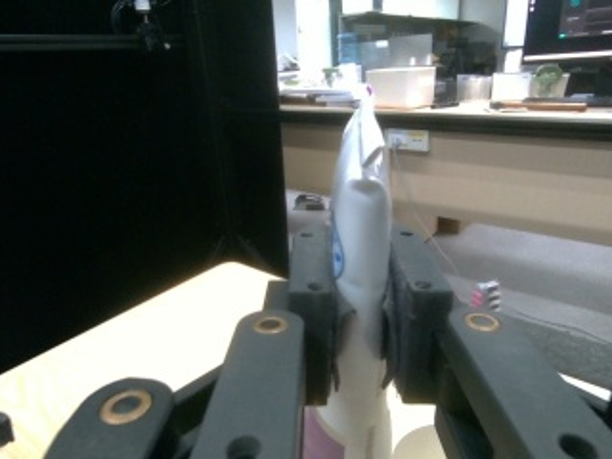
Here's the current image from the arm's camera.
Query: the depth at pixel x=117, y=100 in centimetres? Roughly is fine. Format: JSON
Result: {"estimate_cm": 130}
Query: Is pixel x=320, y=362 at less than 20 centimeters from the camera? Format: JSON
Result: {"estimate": true}
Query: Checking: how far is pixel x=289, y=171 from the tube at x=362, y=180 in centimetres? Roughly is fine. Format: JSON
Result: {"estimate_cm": 206}
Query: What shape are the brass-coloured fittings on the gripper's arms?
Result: Round, like rings
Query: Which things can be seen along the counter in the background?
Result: Containers, papers, a plant and a screen
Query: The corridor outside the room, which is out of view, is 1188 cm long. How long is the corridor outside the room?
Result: 1188 cm
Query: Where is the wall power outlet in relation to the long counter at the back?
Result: Just below the countertop
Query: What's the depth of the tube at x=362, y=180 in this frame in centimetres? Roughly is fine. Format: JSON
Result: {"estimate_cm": 8}
